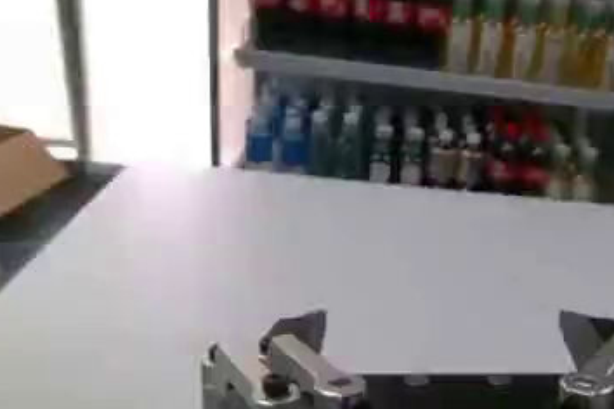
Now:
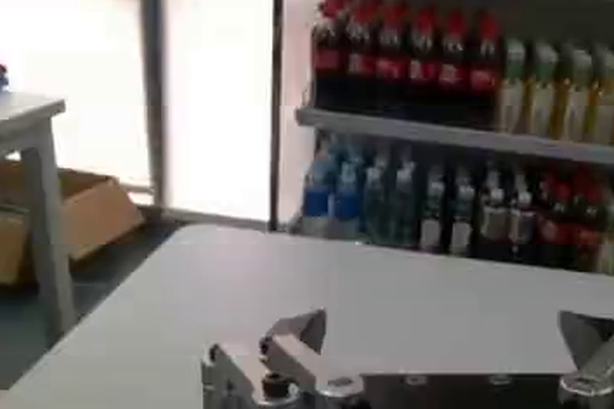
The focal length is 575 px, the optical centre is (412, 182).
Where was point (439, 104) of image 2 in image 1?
[386, 44]
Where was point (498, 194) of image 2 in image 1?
[447, 136]
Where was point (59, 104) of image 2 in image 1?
out of view
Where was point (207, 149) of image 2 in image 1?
[134, 97]
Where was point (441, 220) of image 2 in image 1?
[390, 163]
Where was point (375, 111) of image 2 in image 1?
[320, 51]
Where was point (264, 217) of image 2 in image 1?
[205, 163]
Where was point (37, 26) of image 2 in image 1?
out of view
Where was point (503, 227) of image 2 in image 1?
[453, 168]
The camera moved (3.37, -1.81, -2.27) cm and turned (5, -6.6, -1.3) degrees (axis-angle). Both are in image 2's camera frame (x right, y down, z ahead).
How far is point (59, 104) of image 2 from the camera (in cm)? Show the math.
Same point in image 1: out of view, so can't triangulate
Depth ≈ 98.7 cm
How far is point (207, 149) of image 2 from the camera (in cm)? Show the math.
Same point in image 1: (134, 97)
Lens distortion: small
Without the rotation = (134, 97) rotated by (-5, 6.6, 1.3) degrees = (215, 145)
Disparity in x = 215 - 207 = 8 px, too small to triangulate
Depth ≈ 210.0 cm
